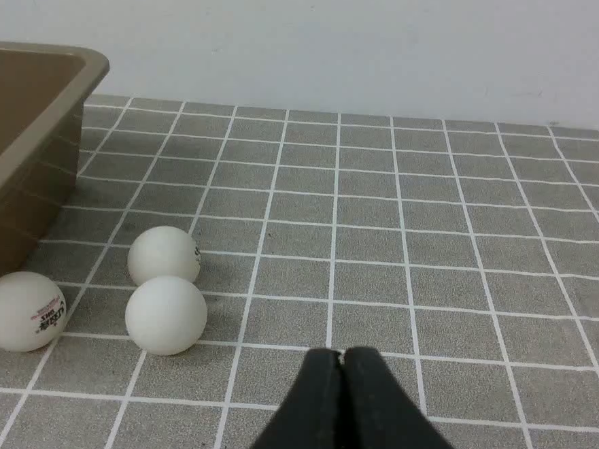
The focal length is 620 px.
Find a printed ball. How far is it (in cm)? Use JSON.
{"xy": [22, 312], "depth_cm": 30.1}
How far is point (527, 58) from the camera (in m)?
0.55
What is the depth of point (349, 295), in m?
0.37
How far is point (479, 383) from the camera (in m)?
0.32
